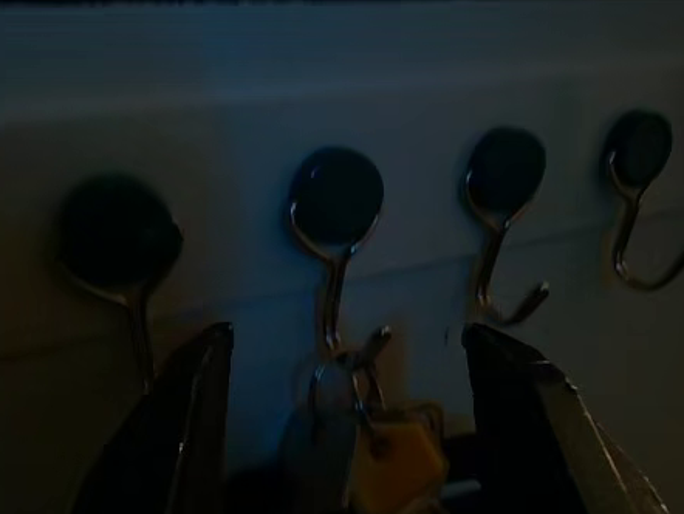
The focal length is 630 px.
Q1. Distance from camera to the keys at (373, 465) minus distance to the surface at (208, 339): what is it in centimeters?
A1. Around 3 centimetres, I think.

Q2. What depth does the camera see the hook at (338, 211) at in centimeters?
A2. Depth: 12 centimetres.

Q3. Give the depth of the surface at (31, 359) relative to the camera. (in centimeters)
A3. About 11 centimetres from the camera.

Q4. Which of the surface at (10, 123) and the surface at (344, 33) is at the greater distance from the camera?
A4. That's the surface at (344, 33).

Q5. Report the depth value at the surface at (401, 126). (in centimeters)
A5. Somewhere near 13 centimetres.

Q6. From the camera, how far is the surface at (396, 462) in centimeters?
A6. Estimated at 12 centimetres.

